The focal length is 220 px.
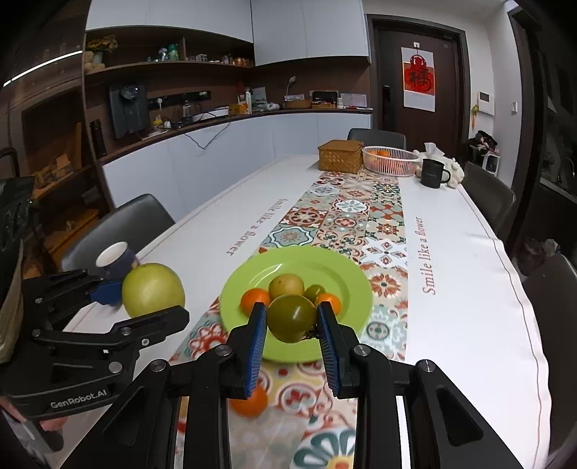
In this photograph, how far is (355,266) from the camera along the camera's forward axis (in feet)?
1.14

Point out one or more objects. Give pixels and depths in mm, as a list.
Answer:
- small green fruit (292, 318): 107 mm
- green plate (355, 284): 320 mm

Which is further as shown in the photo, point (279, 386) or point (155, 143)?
point (155, 143)

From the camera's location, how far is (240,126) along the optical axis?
1420 millimetres

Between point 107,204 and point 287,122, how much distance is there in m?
1.59

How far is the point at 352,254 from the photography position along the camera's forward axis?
406 millimetres

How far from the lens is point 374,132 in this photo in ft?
3.76

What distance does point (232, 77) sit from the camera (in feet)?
5.49

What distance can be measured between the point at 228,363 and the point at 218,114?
1.50m

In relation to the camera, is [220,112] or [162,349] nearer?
[162,349]

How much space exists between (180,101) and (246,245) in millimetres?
1560

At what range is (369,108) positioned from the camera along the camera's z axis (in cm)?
164.6

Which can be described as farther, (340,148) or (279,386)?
(340,148)

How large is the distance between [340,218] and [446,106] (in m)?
2.14

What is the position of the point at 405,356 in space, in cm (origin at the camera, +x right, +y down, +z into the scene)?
(14.3, 13.7, 23.1)

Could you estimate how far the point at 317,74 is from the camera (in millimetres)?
1629

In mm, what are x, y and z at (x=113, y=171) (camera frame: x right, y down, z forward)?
(-783, -340, 698)

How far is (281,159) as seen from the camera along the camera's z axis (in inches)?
41.72
